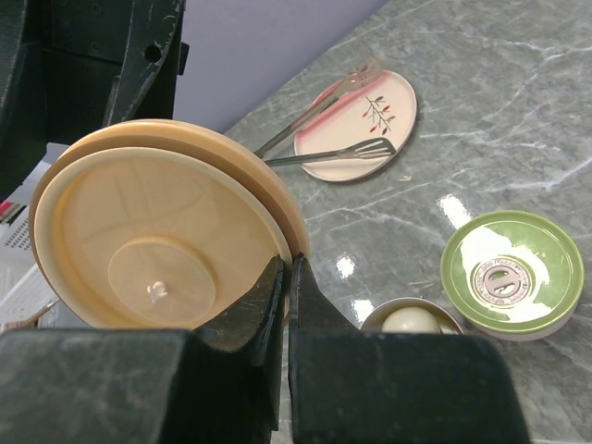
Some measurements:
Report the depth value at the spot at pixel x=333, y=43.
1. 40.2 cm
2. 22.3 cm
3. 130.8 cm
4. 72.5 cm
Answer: 4. 72.5 cm
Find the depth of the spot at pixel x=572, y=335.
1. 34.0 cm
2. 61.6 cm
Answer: 1. 34.0 cm
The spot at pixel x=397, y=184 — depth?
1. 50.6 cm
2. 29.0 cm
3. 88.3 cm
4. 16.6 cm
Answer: 1. 50.6 cm
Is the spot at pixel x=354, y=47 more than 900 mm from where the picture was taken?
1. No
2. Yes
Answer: 1. No
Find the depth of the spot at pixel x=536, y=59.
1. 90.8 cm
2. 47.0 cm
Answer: 2. 47.0 cm
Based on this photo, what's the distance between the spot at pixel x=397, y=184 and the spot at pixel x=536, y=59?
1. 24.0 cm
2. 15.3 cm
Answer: 1. 24.0 cm
